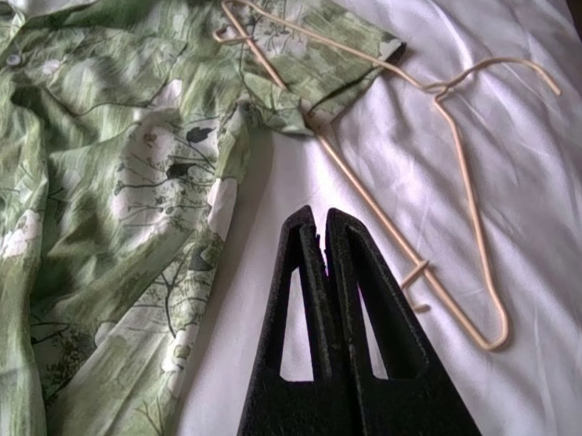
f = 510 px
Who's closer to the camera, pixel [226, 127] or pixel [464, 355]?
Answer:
Pixel [464, 355].
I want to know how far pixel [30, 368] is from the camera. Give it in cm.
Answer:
27.8 centimeters.
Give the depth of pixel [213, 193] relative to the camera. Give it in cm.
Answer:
35.4 centimeters.
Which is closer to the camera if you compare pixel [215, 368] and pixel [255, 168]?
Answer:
Pixel [215, 368].
